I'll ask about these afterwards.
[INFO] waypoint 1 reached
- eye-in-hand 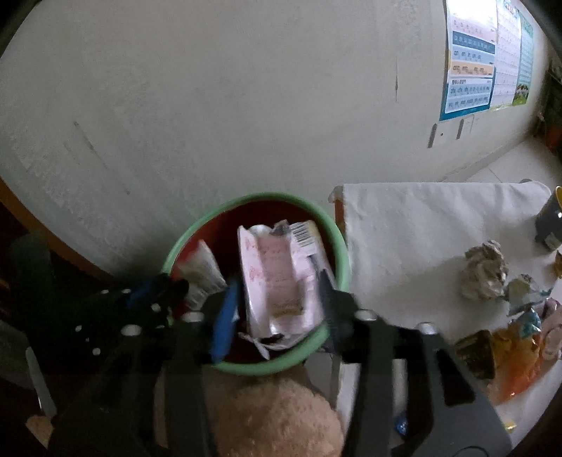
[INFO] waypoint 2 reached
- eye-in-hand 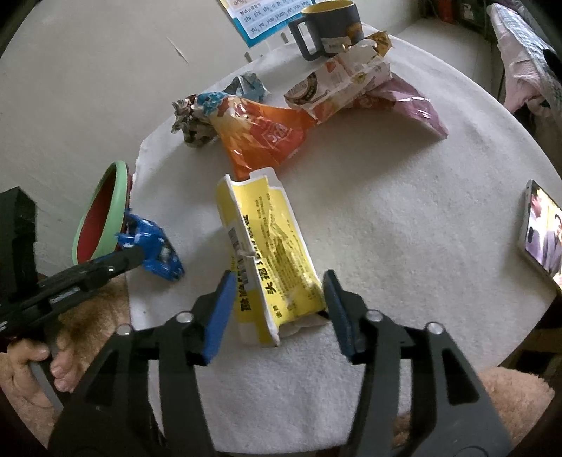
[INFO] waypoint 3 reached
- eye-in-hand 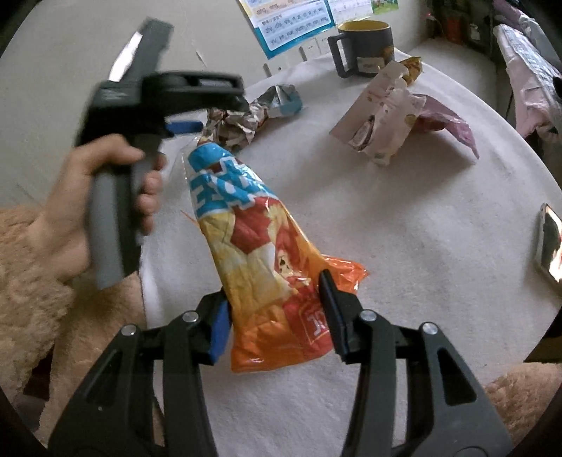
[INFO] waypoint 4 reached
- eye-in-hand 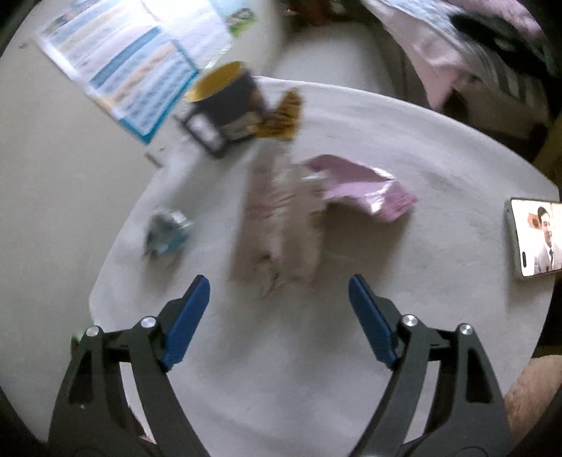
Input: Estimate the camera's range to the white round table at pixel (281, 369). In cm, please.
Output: 14.3 cm
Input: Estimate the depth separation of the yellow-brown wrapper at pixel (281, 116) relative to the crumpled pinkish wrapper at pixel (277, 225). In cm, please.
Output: 8.5 cm
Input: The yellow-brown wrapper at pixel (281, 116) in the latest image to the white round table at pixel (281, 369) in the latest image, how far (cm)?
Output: 25.1 cm
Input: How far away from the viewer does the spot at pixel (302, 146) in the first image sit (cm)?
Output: 40.6 cm
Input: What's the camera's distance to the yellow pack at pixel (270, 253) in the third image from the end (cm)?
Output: 13.3 cm
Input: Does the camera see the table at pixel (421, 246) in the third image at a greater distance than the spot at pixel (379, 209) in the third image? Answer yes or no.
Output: no
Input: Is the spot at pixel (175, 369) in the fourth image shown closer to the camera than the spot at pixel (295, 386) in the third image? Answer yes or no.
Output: no
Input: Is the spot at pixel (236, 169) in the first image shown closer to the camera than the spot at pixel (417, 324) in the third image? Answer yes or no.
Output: no
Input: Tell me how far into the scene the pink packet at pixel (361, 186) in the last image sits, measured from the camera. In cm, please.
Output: 13.7 cm
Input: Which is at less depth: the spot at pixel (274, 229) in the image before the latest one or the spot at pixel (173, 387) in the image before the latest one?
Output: the spot at pixel (173, 387) in the image before the latest one
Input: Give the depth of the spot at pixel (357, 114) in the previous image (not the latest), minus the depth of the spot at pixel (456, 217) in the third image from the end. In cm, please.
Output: 5.0 cm
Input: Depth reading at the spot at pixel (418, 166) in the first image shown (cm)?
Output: 57.0 cm
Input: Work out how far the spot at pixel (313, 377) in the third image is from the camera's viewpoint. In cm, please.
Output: 12.7 cm
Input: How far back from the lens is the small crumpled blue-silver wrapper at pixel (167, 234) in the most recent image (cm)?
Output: 21.0 cm
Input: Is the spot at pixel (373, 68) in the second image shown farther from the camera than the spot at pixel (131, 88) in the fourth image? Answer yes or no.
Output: no
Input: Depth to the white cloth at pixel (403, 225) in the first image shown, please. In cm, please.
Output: 25.6 cm
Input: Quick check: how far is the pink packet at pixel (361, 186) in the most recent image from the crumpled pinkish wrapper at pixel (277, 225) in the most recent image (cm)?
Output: 6.2 cm
